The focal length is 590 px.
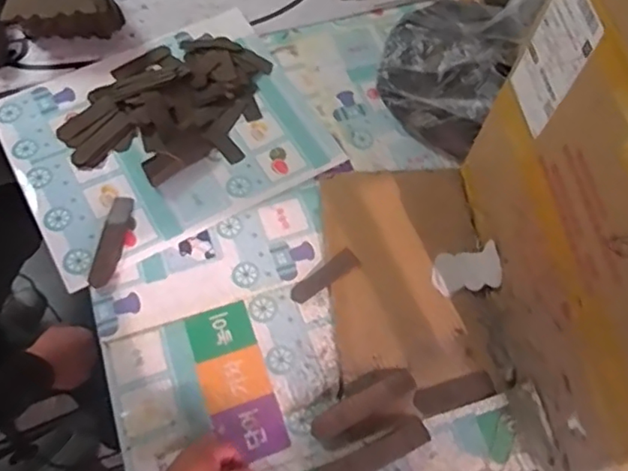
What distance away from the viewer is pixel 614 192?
560 millimetres

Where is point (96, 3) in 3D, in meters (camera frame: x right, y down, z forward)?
(-0.338, -0.362, 0.915)

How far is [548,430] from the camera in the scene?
0.672 meters

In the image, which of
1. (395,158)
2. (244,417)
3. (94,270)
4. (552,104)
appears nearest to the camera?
(552,104)

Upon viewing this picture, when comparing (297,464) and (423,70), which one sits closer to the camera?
(297,464)

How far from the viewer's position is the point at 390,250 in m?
0.839

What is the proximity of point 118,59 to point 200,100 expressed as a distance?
0.172m

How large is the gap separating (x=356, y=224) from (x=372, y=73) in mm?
295

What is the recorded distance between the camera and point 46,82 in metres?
0.959

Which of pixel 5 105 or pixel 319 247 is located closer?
pixel 319 247

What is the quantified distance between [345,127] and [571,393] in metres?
0.517

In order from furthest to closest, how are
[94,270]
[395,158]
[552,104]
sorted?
[395,158], [94,270], [552,104]

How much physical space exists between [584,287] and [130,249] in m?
0.585

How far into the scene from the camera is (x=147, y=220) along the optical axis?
2.816 feet

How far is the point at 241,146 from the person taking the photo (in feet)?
3.006

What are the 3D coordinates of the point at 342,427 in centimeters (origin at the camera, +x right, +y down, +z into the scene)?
(3.5, 23.3, 72.0)

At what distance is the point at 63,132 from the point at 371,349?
0.576m

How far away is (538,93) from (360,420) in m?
0.443

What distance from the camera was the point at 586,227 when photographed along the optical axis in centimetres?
60.5

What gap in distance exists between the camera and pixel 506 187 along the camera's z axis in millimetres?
767

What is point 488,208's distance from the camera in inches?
32.36

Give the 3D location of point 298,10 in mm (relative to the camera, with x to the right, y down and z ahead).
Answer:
(-26, -409, 1056)

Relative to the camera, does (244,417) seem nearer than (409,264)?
Yes
